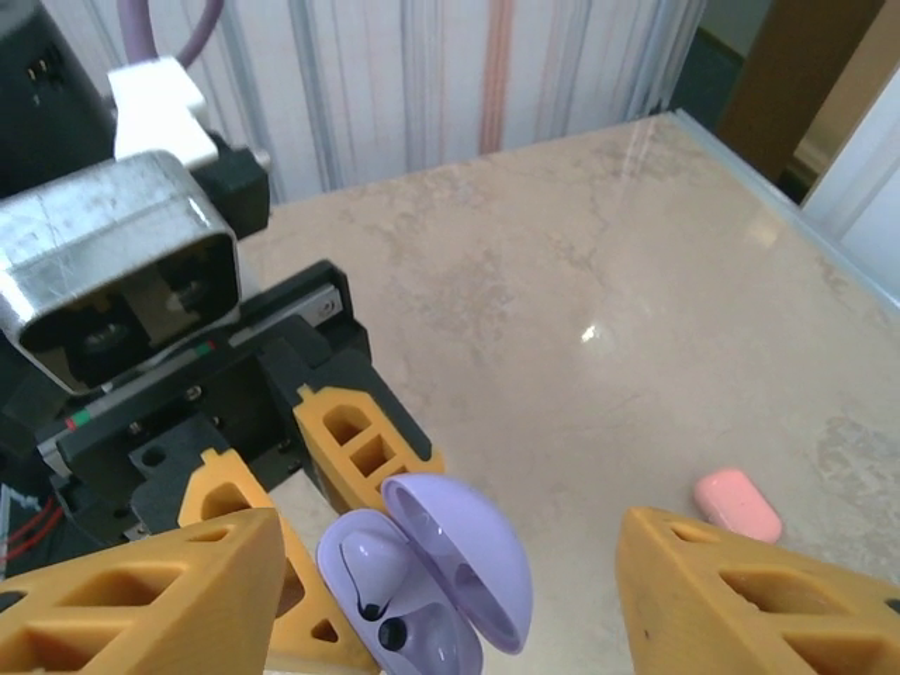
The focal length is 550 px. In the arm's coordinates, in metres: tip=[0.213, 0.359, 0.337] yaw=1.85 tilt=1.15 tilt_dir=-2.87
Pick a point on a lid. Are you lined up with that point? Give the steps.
Lid: pixel (476, 551)
Spot straight below the gripper: (453, 601)
Gap right in the picture ≈ 0.004 m
Gap up in the picture ≈ 0.007 m
Picture right, in the arm's axes = (cos(yaw), sin(yaw)) = (cos(1.85), sin(1.85)) = (-0.276, 0.961)
Picture up, in the arm's axes = (-sin(yaw), cos(yaw)) = (-0.961, -0.276)
Move = gap right × picture right + gap up × picture up = 0.004 × (-0.276, 0.961) + 0.007 × (-0.961, -0.276) = (-0.008, 0.002) m
New position = tip + move = (0.213, 0.359) + (-0.008, 0.002) = (0.205, 0.361) m
Length of the move = √((-0.008)² + 0.002²) = 0.008 m
Lined up (within 0.02 m)? 0.008 < 0.02, so yes
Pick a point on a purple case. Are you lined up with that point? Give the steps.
Purple case: pixel (432, 573)
Spot straight below the gripper: (453, 601)
Gap right in the picture ≈ -0.005 m
Gap up in the picture ≈ 0.007 m
Picture right, in the arm's axes = (cos(yaw), sin(yaw)) = (cos(1.85), sin(1.85)) = (-0.276, 0.961)
Picture up, in the arm's axes = (-sin(yaw), cos(yaw)) = (-0.961, -0.276)
Move = gap right × picture right + gap up × picture up = -0.005 × (-0.276, 0.961) + 0.007 × (-0.961, -0.276) = (-0.005, -0.007) m
New position = tip + move = (0.213, 0.359) + (-0.005, -0.007) = (0.208, 0.352) m
Length of the move = √((-0.005)² + (-0.007)²) = 0.009 m
Lined up (within 0.02 m)? 0.009 < 0.02, so yes
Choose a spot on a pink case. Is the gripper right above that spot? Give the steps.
Pink case: pixel (729, 499)
Spot straight below the gripper: (453, 601)
Gap right in the picture ≈ 0.211 m
Gap up in the picture ≈ 0.134 m
Picture right, in the arm's axes = (cos(yaw), sin(yaw)) = (cos(1.85), sin(1.85)) = (-0.276, 0.961)
Picture up, in the arm's axes = (-sin(yaw), cos(yaw)) = (-0.961, -0.276)
Move = gap right × picture right + gap up × picture up = 0.211 × (-0.276, 0.961) + 0.134 × (-0.961, -0.276) = (-0.187, 0.166) m
New position = tip + move = (0.213, 0.359) + (-0.187, 0.166) = (0.026, 0.525) m
Length of the move = √((-0.187)² + 0.166²) = 0.250 m
Lined up (within 0.02 m)? 0.250 ≥ 0.02, so no
